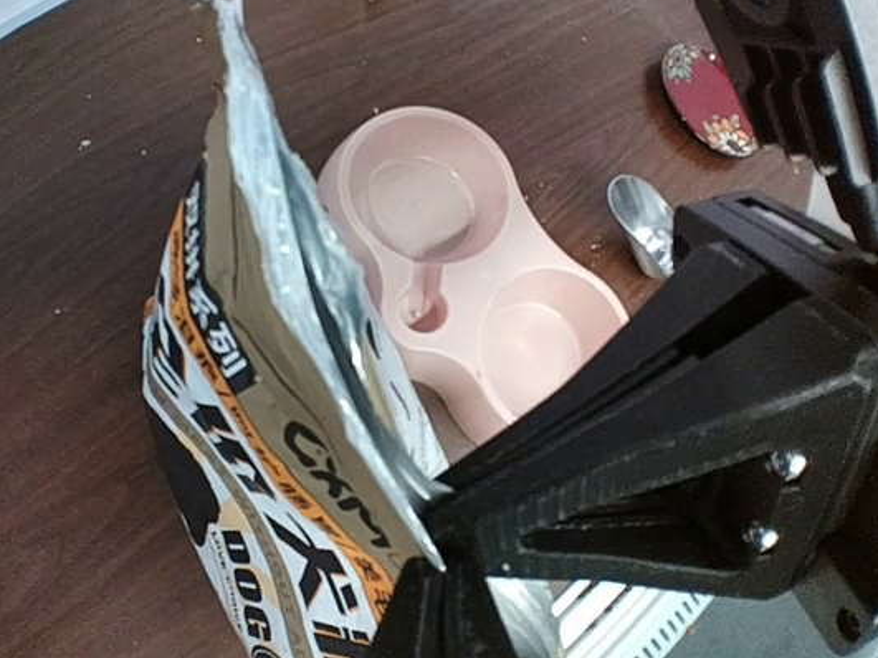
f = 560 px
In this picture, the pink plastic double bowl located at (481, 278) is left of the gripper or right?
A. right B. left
A. right
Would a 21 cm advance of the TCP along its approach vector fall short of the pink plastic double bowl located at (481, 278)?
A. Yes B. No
A. Yes
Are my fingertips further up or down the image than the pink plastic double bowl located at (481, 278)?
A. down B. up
A. down
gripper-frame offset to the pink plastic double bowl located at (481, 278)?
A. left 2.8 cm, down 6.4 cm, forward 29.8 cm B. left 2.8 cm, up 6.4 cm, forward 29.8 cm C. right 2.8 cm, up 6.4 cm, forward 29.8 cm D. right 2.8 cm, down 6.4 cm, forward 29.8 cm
D. right 2.8 cm, down 6.4 cm, forward 29.8 cm
